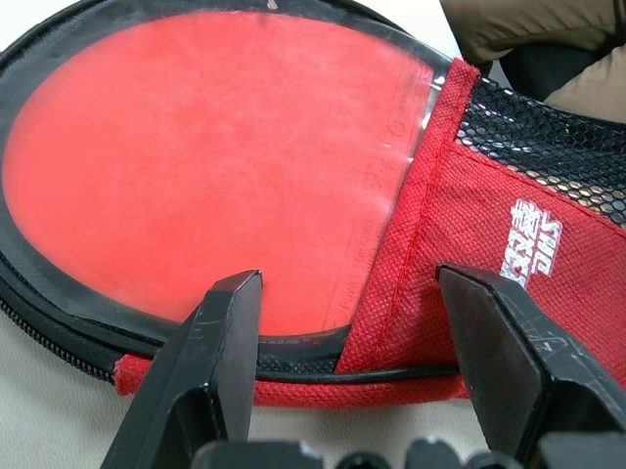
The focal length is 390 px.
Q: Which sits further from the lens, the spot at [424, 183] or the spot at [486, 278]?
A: the spot at [424, 183]
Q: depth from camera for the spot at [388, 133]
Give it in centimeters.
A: 13.9cm
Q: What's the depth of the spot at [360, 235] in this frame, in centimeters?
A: 12.0cm
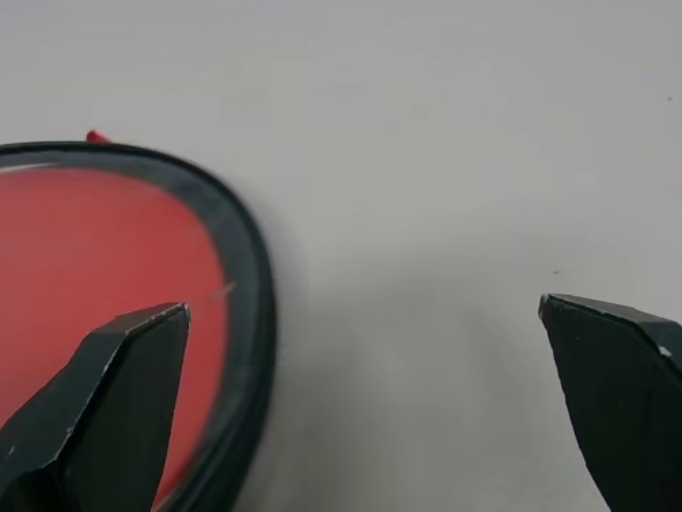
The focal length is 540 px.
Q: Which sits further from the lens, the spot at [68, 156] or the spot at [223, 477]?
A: the spot at [68, 156]
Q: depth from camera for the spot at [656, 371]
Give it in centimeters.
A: 7.4cm
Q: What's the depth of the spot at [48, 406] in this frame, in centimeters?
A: 6.2cm
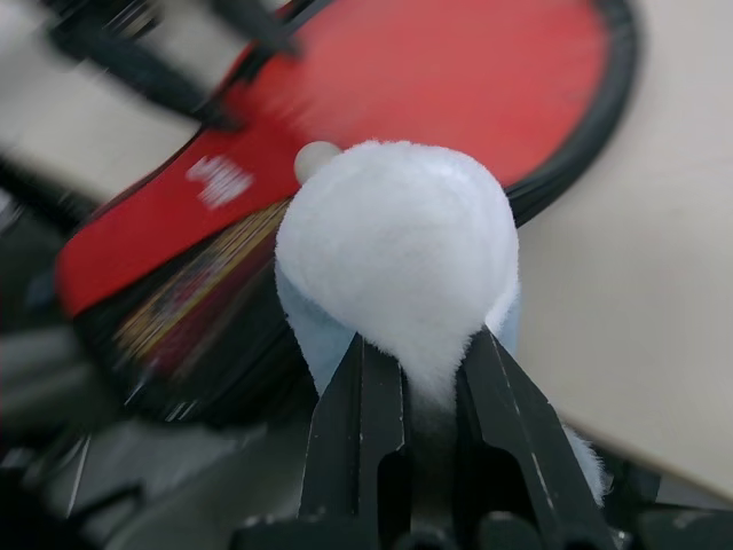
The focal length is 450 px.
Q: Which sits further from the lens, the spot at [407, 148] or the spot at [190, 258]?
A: the spot at [190, 258]
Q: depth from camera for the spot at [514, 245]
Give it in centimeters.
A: 9.0cm
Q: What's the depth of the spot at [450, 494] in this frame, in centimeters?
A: 7.2cm
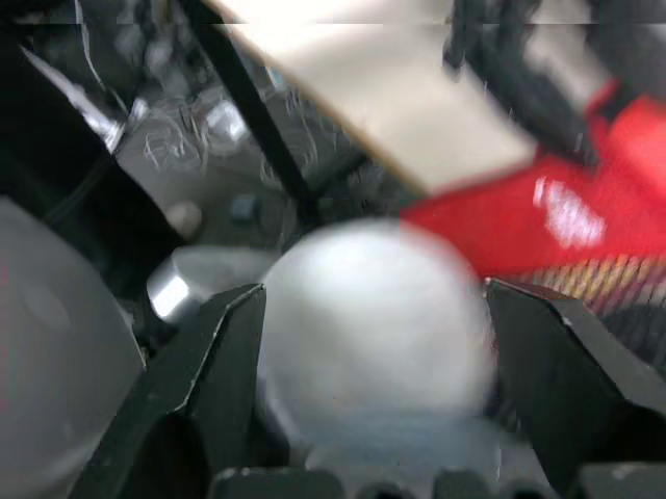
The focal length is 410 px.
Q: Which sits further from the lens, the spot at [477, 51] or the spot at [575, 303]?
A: the spot at [477, 51]
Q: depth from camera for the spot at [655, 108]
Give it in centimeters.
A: 19.1cm
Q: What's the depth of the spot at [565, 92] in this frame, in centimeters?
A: 17.3cm
